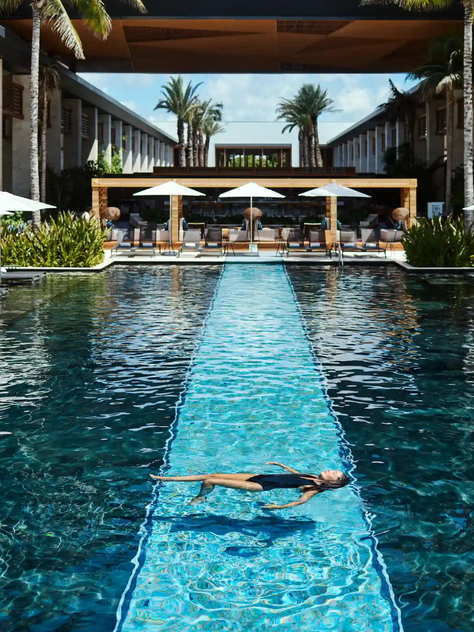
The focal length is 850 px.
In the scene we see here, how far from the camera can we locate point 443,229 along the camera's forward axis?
850 inches

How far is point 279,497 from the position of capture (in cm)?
537

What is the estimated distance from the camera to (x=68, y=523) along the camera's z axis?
4.95m

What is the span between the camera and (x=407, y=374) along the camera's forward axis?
889 cm

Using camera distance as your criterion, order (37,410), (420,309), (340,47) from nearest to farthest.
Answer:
1. (37,410)
2. (420,309)
3. (340,47)

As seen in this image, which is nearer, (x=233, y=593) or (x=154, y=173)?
(x=233, y=593)

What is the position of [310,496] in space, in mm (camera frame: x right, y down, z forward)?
(455, 1118, 5288)

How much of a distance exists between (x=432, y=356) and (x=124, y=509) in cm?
557

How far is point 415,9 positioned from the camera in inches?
1142

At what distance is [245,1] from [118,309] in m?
19.1

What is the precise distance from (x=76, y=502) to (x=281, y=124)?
64.3 m

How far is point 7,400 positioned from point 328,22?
2587cm

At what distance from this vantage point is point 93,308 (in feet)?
46.1

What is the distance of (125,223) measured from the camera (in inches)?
1425

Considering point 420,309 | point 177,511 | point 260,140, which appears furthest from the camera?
point 260,140

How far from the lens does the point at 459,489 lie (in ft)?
17.9

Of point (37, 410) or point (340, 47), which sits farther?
point (340, 47)

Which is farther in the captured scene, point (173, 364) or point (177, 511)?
point (173, 364)

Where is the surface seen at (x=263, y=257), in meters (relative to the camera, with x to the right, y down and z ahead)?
(0.80, -1.75, 25.50)

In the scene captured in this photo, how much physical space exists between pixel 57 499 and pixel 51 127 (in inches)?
1414

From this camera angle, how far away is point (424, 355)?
390 inches

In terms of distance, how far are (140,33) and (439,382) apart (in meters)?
27.5

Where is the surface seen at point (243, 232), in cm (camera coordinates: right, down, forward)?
(22, -282, 2856)
